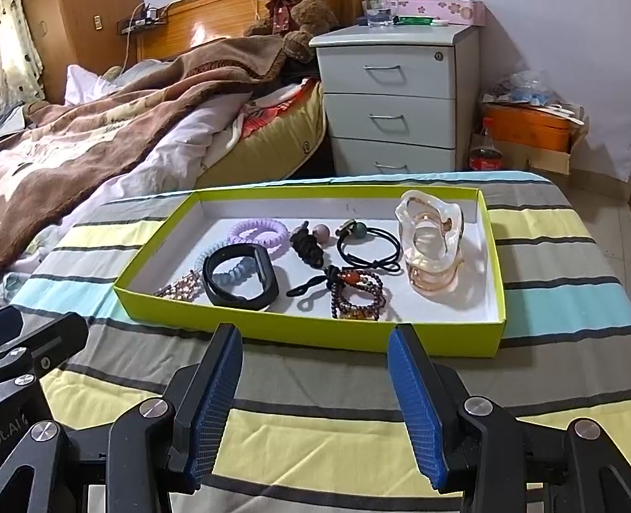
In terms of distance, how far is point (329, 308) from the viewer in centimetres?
26.6

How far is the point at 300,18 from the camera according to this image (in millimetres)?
1016

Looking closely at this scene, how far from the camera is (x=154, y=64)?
1657mm

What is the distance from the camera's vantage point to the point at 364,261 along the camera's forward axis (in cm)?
29.0

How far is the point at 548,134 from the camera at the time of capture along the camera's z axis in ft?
3.16

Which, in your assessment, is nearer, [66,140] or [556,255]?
[556,255]

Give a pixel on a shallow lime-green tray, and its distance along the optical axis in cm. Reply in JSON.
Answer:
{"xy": [315, 328], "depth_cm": 22.6}

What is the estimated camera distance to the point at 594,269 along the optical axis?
24.7cm

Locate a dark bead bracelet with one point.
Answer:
[359, 297]

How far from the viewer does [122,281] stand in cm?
27.9

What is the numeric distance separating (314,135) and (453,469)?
1.09m

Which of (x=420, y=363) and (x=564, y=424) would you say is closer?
(x=420, y=363)

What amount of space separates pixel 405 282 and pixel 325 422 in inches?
4.76

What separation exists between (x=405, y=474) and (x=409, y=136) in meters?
0.95

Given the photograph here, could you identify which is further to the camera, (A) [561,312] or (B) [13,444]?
(A) [561,312]

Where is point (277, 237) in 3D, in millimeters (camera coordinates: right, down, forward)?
(-32, -16, 325)

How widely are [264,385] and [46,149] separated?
1.26 m

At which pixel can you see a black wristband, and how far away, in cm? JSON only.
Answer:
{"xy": [240, 279], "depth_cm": 30.3}

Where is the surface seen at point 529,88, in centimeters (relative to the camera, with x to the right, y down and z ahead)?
(71.2, -54.7, 103.4)

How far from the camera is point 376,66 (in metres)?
0.91
